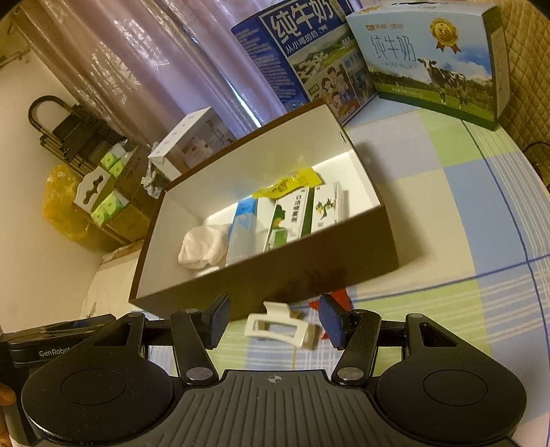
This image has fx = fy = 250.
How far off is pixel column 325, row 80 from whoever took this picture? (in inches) approximately 16.1 inches
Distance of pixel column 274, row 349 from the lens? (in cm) approximately 31.0 centimetres
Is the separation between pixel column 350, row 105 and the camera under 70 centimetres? yes
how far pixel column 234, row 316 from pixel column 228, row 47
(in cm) approximately 141.7 centimetres
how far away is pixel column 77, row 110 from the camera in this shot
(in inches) approximately 53.7 inches
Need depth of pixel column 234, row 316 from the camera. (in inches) approximately 13.9 inches
